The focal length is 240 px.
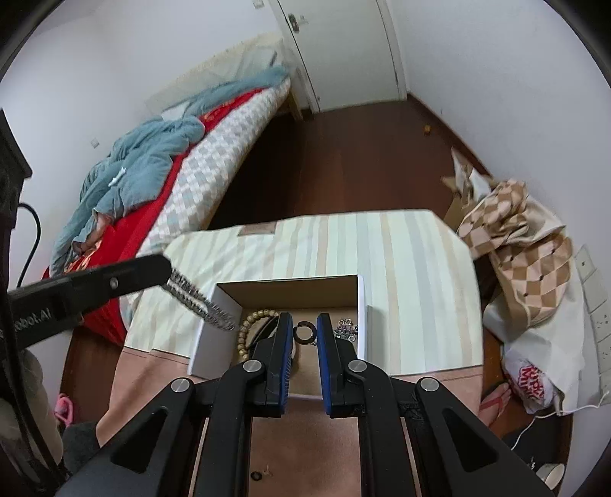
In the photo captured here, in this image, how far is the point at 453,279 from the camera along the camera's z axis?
0.253 metres

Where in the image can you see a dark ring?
[304,332]

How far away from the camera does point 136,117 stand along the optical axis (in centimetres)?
178.4

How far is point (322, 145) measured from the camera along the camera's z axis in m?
1.488

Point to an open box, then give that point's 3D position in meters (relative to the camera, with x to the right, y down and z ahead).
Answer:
(361, 306), at (0.052, 0.042, 0.206)

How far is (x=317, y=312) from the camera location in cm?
29.0

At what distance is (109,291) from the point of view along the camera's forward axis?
0.289 feet

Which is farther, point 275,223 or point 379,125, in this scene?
point 379,125

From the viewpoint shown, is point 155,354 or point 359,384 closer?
point 359,384

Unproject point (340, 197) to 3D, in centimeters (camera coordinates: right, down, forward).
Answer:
(17.7, -30.3, 110.7)

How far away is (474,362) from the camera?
19.4 cm

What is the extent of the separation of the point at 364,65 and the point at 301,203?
1.577 meters

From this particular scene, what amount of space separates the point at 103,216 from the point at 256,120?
817mm

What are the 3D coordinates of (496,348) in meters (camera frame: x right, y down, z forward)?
(0.587, 0.272, 0.499)

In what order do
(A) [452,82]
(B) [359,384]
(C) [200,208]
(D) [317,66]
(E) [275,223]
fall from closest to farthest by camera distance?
(B) [359,384]
(E) [275,223]
(C) [200,208]
(A) [452,82]
(D) [317,66]

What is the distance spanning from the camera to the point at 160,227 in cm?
52.6

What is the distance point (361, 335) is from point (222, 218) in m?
1.241

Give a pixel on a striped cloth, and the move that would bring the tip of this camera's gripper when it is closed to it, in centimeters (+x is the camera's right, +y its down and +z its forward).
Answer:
(401,268), offset (12.7, -2.5, 16.1)

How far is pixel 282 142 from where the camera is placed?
169.6cm

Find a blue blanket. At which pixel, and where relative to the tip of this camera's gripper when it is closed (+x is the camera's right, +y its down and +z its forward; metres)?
(145, 161), offset (-0.553, -0.380, 0.504)

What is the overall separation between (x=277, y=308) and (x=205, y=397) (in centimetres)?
24.7
